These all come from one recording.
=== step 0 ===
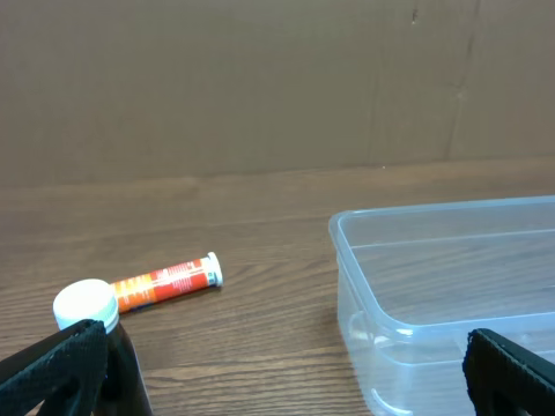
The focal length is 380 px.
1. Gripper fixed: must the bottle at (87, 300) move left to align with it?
no
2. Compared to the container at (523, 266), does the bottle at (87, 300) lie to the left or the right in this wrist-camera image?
left
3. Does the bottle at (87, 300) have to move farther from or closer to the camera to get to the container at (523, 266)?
farther
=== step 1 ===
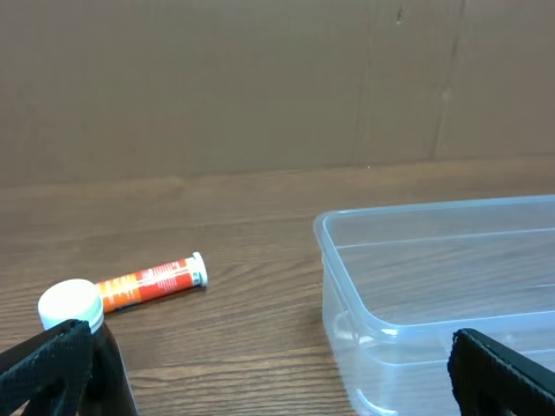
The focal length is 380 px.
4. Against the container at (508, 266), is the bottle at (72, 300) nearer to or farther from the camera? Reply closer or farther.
closer
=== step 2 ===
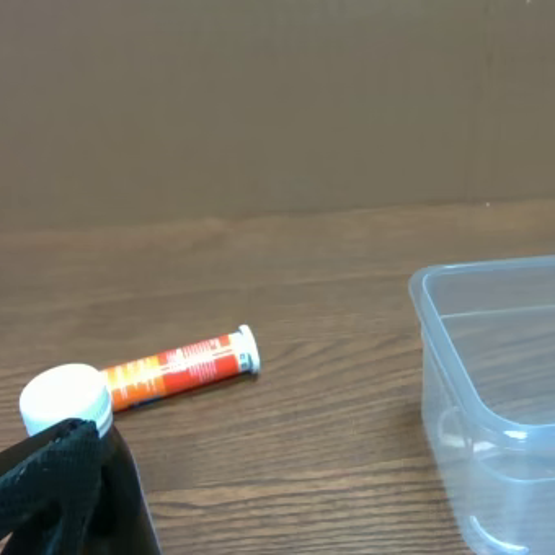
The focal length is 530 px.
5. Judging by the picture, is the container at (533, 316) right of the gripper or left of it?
right
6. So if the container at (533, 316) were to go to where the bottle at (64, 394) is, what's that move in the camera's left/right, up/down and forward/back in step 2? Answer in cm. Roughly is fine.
left by 22, down by 2, back by 13
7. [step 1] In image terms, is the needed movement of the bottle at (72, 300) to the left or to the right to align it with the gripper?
right
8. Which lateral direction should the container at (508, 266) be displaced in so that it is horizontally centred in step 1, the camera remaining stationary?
left
